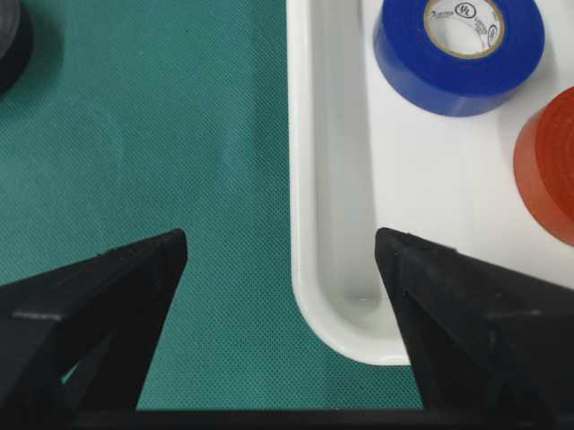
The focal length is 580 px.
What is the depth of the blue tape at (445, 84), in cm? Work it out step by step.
Actual size ≈ 7.1 cm
Edges: (377, 58), (540, 58)
Size in pixels = 540 - 377 = 163 px
Depth = focal length · actual size / size in pixels = 580 · 7.1 / 163 = 25.3 cm
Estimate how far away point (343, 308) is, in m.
0.229
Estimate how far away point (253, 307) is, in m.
0.237
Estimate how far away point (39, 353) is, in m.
0.083
